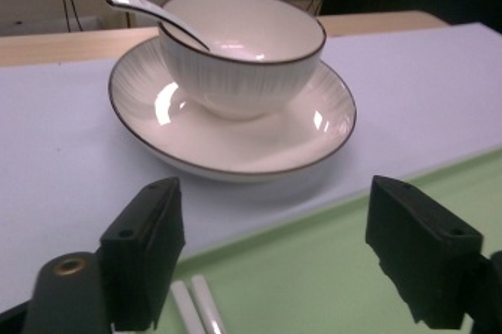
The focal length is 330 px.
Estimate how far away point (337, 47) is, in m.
0.38
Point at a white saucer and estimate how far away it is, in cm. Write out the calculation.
Pixel: (261, 149)
Endpoints: (110, 98), (352, 133)
Apparent size = √((352 − 110)² + (133 − 98)²) = 245 px
True size ≈ 16.2 cm
Distance from the camera = focal length × true size ÷ apparent size = 330 × 16.2 ÷ 245 = 21.8 cm
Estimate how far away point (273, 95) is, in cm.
20.6
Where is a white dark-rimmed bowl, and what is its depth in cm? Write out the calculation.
Pixel: (243, 80)
Endpoints: (165, 58), (318, 58)
Apparent size = 318 − 165 = 153 px
True size ≈ 9.6 cm
Distance from the camera = focal length × true size ÷ apparent size = 330 × 9.6 ÷ 153 = 20.7 cm
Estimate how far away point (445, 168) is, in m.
0.24
